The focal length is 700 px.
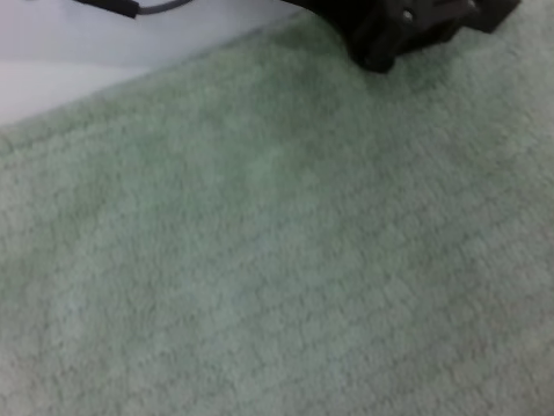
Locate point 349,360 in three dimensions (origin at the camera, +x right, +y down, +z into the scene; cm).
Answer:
(2.5, 5.2, 24.4)

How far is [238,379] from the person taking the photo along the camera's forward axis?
241 mm

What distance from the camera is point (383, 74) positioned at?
283 mm

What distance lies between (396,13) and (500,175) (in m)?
0.07

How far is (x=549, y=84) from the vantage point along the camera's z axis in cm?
28.2

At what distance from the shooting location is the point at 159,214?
0.858 feet

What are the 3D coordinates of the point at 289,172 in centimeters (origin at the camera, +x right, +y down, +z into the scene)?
(0.5, -1.4, 26.8)

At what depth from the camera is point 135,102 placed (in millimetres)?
276

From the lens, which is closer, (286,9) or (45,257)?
(45,257)

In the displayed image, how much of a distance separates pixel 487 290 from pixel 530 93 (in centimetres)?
8.4

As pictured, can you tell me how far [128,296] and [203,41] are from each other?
0.374ft

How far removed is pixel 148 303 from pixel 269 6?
5.44 inches

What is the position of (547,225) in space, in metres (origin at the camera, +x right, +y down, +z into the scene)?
(0.099, 0.006, 0.260)

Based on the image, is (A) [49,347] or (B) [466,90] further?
(B) [466,90]

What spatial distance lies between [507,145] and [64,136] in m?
0.17

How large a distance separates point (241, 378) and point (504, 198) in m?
0.12

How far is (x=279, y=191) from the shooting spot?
0.27 meters

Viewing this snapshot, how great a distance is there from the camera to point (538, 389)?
24.0cm

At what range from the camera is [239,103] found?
0.28 metres

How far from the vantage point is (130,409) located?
23.6 cm
